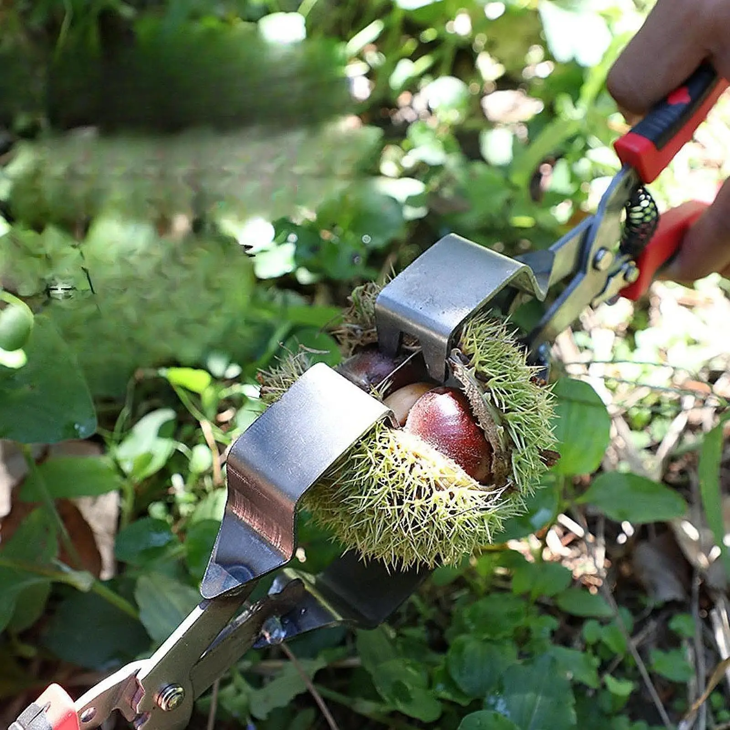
The real-world width of the green spiny husk located at (429, 482) is close to 0.07 m.
The coil spring located at (638, 221) is roughly 0.01 m across.
The range from the camera to the green spiny husk located at (429, 482) is 0.33 m.
For the coil spring located at (638, 221) versus the metal clamp plate located at (284, 472), the deeper object is the coil spring.
From the viewpoint of this photo, the brown chestnut nut located at (452, 430) is 0.34 m away.
Measured along its longest side, the brown chestnut nut located at (452, 430) is about 0.03 m.
A straight line from the coil spring located at (638, 221) to the green spiny husk located at (429, 482) would be 0.16 m long.
